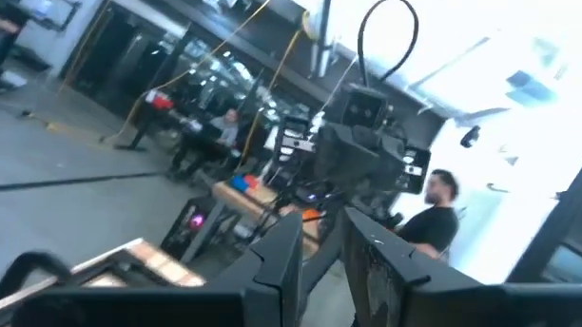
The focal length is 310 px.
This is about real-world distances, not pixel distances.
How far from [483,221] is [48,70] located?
6288 mm

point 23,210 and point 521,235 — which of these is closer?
point 23,210

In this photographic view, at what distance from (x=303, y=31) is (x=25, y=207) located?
3857 millimetres

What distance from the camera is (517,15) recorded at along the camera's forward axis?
2.348 metres

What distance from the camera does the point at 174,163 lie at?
436.6 cm

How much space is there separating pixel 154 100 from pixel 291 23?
2273 millimetres

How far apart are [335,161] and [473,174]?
456.0cm

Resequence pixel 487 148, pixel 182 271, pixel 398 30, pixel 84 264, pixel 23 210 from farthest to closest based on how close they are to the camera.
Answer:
pixel 487 148, pixel 398 30, pixel 23 210, pixel 182 271, pixel 84 264

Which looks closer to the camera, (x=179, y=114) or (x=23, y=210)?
(x=23, y=210)

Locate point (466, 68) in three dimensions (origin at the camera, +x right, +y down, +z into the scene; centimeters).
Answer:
(188.1, -101.5, 325.4)

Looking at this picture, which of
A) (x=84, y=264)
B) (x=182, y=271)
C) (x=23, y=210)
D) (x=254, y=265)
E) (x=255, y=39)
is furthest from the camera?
(x=255, y=39)

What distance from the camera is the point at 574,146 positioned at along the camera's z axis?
3057 mm

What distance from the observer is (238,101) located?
14.913 feet

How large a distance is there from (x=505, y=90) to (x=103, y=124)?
194.47 inches

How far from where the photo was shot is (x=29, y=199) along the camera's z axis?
7.095 ft

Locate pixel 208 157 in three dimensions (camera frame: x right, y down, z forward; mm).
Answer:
(-1160, -86, 4374)

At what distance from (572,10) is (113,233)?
3.669 meters

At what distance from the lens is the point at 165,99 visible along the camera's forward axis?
4.427 meters

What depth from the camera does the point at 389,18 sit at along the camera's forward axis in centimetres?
317.7

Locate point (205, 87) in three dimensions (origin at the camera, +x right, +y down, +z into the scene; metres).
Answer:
(-1.258, -1.117, 4.589)

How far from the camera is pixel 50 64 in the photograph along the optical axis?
444.0cm

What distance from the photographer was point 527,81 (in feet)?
7.631
